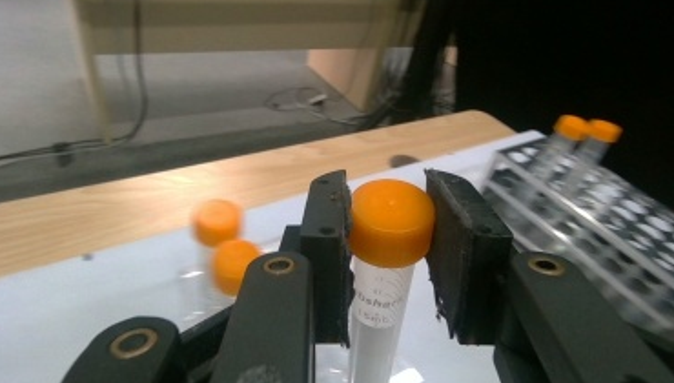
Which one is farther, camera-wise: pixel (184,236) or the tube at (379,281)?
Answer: Pixel (184,236)
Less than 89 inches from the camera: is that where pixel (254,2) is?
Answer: Yes
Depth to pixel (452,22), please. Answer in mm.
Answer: 1446 millimetres
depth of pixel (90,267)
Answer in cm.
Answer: 27.7 centimetres
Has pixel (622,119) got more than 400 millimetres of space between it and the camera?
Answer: Yes
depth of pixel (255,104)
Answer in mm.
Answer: 1896 millimetres
